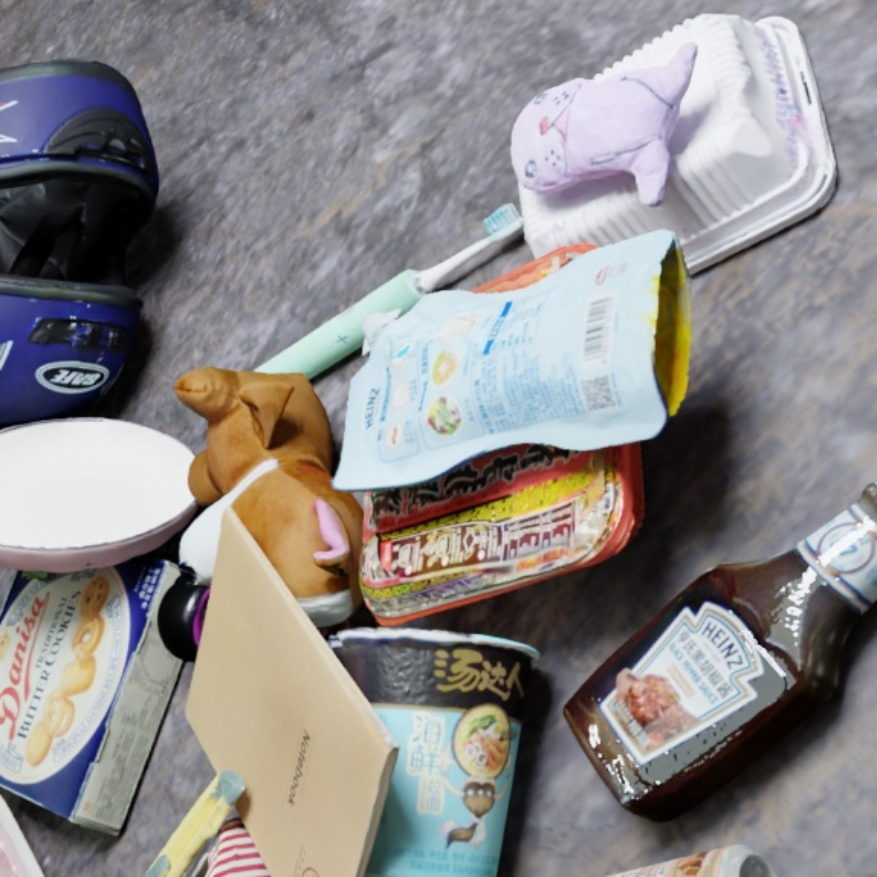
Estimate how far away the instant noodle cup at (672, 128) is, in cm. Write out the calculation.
Edge pixels: (510, 146), (833, 148)
True size across the line of sight ≈ 17.7 cm
Size in the image = √((833 − 510)² + (148 − 146)²) = 323 px
Focal length ≈ 1400 px
Depth = focal length × true size / size in the image = 1400 × 17.7 / 323 = 76.7 cm
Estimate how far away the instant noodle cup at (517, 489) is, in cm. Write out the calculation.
Edge pixels: (589, 246), (378, 623)
True size across the line of sight ≈ 23.0 cm
Size in the image = √((589 − 378)² + (623 − 246)²) = 432 px
Depth = focal length × true size / size in the image = 1400 × 23.0 / 432 = 74.5 cm
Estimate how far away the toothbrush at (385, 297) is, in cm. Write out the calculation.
Edge pixels: (271, 374), (518, 211)
True size across the line of sight ≈ 19.1 cm
Size in the image = √((518 − 271)² + (374 − 211)²) = 296 px
Depth = focal length × true size / size in the image = 1400 × 19.1 / 296 = 90.3 cm
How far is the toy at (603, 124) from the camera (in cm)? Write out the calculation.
Edge pixels: (513, 125), (675, 124)
True size across the line of sight ≈ 8.4 cm
Size in the image = √((675 − 513)² + (125 − 124)²) = 162 px
Depth = focal length × true size / size in the image = 1400 × 8.4 / 162 = 72.6 cm
